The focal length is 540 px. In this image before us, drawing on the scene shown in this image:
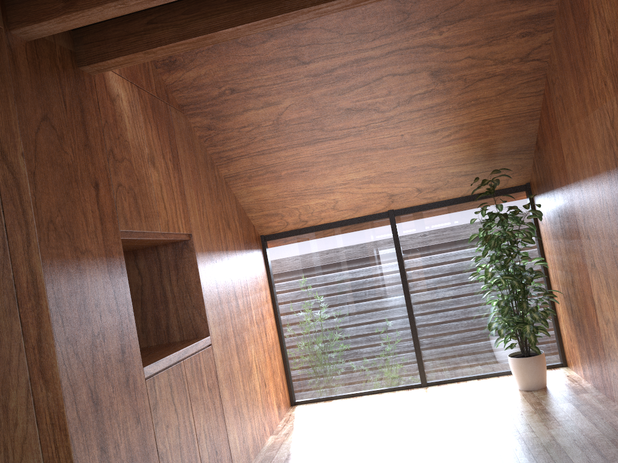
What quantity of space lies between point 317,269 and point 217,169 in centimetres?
135

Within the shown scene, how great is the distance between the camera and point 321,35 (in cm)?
315

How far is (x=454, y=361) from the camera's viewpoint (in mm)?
4611

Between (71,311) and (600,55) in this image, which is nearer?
(71,311)

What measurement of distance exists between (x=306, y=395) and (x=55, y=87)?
3.47 m

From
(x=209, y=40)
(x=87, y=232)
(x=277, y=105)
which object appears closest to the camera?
(x=87, y=232)

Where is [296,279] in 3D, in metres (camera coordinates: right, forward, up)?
(-0.19, 4.85, -0.41)

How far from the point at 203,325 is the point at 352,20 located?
2.02 m

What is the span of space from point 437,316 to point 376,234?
88cm

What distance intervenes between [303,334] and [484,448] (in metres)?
2.08

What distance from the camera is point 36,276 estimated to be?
1.91m

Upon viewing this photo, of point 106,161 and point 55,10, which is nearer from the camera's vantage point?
point 55,10

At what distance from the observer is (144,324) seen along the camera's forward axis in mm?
3357

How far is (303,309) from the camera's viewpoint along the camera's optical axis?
483 centimetres

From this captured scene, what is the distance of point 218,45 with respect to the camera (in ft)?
10.3

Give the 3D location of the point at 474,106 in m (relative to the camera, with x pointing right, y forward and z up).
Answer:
(1.09, 3.72, 0.89)

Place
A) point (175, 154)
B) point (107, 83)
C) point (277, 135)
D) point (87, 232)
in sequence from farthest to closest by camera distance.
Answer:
point (277, 135) → point (175, 154) → point (107, 83) → point (87, 232)

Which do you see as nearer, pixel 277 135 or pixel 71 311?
pixel 71 311

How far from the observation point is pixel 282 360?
4815 mm

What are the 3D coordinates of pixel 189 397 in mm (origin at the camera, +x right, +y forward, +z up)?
(-683, 2857, -871)

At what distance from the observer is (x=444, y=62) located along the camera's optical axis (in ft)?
11.1

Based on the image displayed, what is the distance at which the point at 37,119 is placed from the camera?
204 centimetres

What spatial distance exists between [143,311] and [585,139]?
283 centimetres
